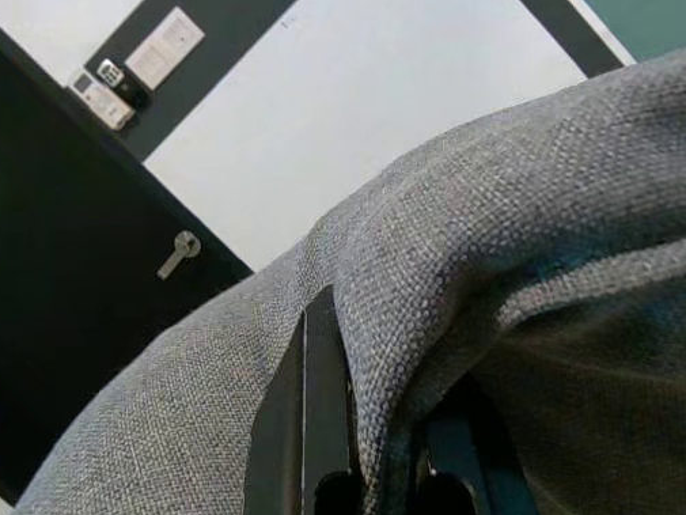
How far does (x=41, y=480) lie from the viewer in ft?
0.36

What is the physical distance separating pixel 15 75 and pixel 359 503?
1257mm

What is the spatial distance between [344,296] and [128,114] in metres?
1.11

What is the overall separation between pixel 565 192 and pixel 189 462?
2.91 inches

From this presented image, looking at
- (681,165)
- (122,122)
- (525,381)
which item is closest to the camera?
(681,165)

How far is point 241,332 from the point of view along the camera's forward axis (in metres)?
0.12

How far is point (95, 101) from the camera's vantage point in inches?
41.42

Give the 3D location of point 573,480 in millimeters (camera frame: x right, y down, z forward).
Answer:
(41, 39, 101)

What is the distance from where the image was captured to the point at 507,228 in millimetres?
66

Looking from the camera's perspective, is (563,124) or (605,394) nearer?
(563,124)

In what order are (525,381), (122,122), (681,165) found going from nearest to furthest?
(681,165), (525,381), (122,122)

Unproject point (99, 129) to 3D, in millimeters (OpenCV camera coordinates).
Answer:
(-495, -260, 1083)

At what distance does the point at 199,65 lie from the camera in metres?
1.05

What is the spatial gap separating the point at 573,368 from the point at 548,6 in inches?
45.80

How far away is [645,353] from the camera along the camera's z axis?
8.5 centimetres

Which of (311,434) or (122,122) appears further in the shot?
(122,122)

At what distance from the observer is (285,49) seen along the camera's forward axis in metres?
1.04

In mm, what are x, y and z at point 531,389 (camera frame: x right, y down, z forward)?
(31, 22, 94)

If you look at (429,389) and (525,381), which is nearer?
(429,389)

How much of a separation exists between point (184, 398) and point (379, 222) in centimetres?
5.6

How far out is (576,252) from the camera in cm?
6.7

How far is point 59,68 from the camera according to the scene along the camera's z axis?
1042 mm
